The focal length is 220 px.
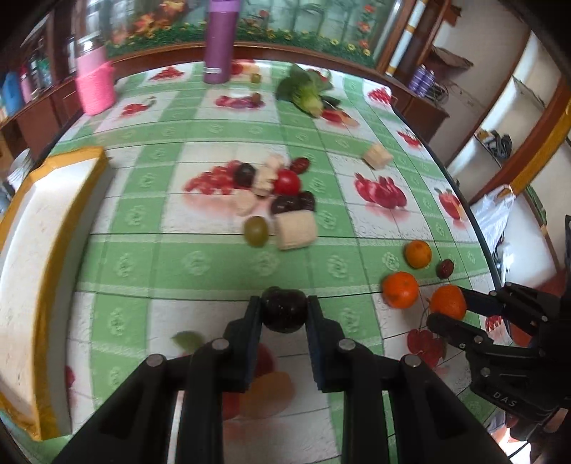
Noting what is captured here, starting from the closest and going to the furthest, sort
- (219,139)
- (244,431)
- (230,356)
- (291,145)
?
1. (230,356)
2. (244,431)
3. (219,139)
4. (291,145)

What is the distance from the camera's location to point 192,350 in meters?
0.138

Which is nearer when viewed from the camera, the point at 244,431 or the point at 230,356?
the point at 230,356

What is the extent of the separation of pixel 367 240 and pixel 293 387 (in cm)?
16.3

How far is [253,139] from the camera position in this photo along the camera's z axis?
26.8 centimetres

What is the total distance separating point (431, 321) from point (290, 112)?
36.5cm

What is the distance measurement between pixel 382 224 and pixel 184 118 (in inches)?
12.59

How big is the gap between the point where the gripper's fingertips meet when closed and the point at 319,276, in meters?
0.069

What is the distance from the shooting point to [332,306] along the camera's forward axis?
0.178 m

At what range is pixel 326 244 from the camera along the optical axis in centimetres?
20.9

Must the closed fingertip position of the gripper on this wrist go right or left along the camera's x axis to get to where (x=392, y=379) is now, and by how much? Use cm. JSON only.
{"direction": "right", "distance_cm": 4.1}

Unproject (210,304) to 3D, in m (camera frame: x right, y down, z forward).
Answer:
(-0.055, 0.045, 0.159)

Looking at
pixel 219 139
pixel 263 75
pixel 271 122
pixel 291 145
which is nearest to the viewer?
pixel 219 139

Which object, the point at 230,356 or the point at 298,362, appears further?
the point at 298,362

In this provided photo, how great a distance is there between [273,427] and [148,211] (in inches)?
8.62

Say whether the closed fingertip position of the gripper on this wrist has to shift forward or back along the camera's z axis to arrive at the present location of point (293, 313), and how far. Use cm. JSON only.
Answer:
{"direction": "back", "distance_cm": 2.0}

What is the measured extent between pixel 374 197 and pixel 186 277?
0.237 metres

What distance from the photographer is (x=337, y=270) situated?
197 mm

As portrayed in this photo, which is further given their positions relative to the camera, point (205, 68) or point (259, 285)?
point (205, 68)

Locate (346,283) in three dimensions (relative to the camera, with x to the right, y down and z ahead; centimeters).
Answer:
(5.8, 3.4, 19.2)

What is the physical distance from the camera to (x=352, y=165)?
0.285 meters

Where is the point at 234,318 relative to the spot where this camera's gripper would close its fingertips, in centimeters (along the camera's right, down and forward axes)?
(-3.6, 2.0, 2.7)

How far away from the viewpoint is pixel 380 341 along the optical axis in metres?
0.169

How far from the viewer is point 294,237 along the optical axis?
0.174 meters

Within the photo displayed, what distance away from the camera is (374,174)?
28.7 cm

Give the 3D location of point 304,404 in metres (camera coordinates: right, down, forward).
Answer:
(0.017, 0.120, 0.134)

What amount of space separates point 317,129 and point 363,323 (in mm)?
292
